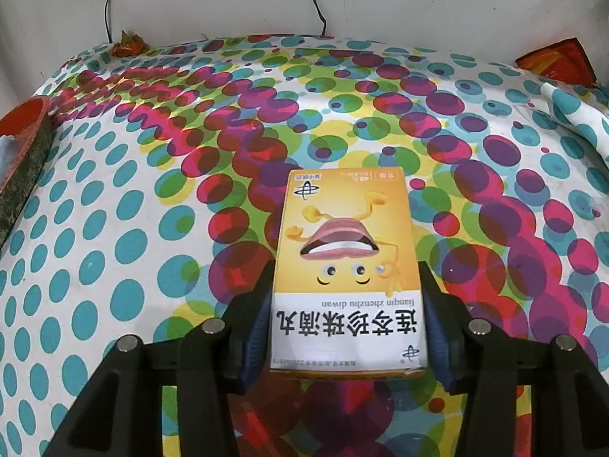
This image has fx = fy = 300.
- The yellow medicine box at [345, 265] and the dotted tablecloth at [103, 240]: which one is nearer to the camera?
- the yellow medicine box
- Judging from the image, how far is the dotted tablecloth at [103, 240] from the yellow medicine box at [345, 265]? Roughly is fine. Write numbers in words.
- sixteen centimetres
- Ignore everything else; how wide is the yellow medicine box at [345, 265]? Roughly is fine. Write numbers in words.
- five centimetres
